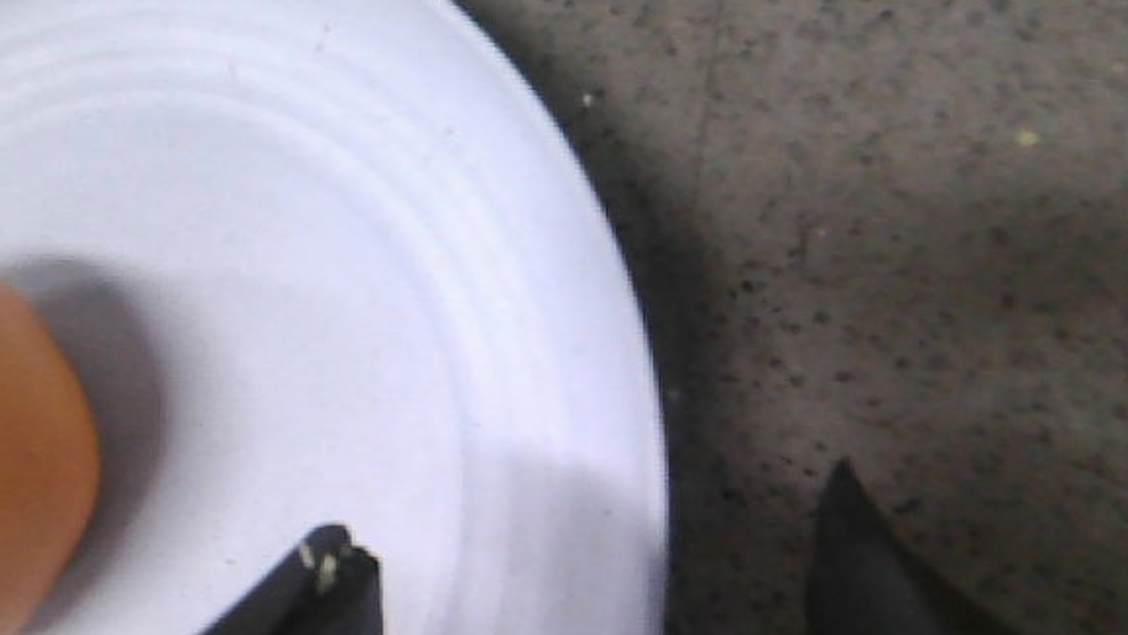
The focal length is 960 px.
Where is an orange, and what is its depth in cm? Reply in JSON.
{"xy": [24, 460], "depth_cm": 15.5}
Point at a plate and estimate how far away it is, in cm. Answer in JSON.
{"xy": [307, 239], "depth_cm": 18.7}
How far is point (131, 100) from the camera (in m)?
0.198
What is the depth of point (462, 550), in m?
0.169
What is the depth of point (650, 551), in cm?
13.7
